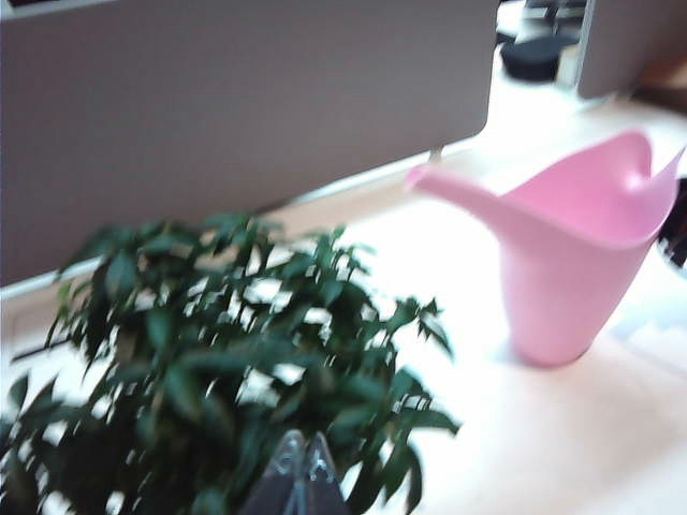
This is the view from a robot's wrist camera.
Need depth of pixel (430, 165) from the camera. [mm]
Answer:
864 mm.
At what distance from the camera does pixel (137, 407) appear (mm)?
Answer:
174 mm.
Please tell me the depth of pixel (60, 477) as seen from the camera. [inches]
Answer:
7.6 in.
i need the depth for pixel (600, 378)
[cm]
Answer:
50.6 cm.
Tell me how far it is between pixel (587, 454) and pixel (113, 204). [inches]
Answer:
25.1 in.
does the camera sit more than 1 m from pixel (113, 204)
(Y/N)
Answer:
N.
